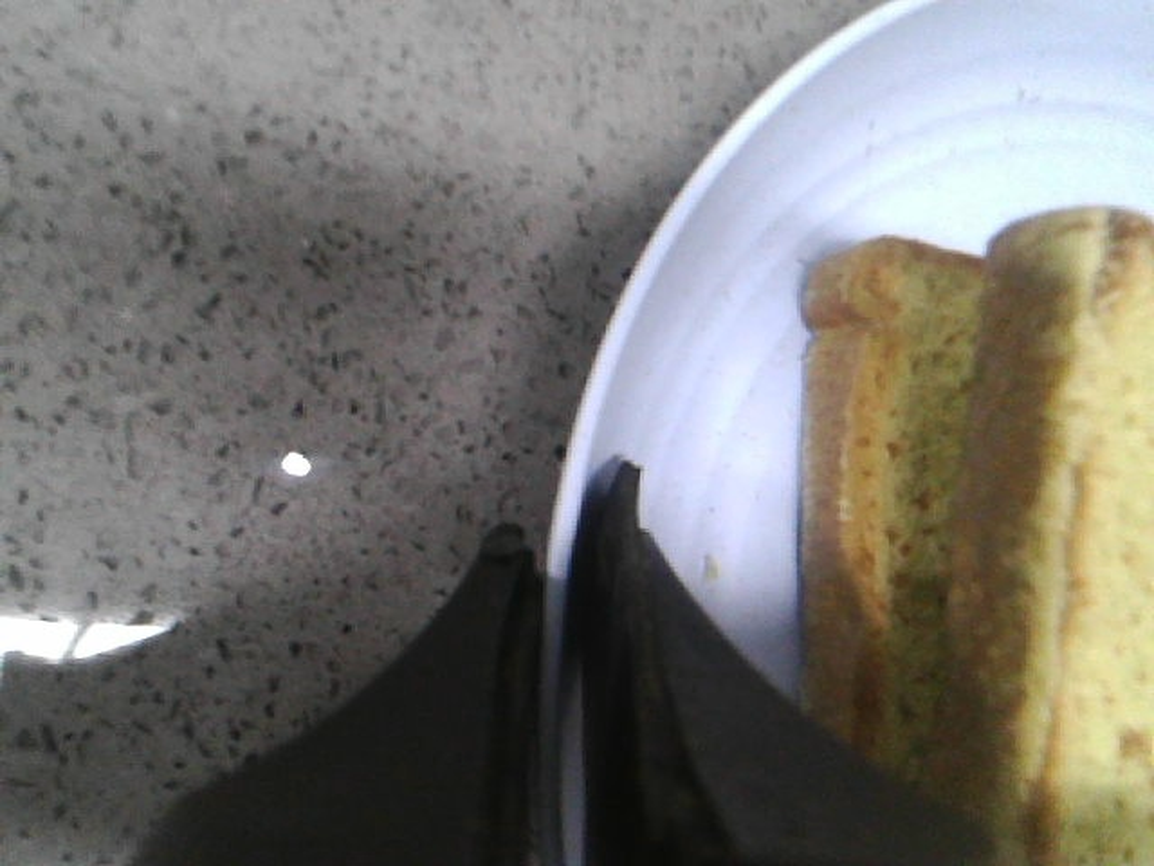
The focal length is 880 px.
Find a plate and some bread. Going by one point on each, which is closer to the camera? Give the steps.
Plate: pixel (947, 118), depth ≈ 15.8 cm
Bread: pixel (891, 305), depth ≈ 13.3 cm
Comparison: 13.3 < 15.8
Closer: bread
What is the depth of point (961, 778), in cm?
12.3
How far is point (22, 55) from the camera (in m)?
0.13
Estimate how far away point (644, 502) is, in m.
0.14
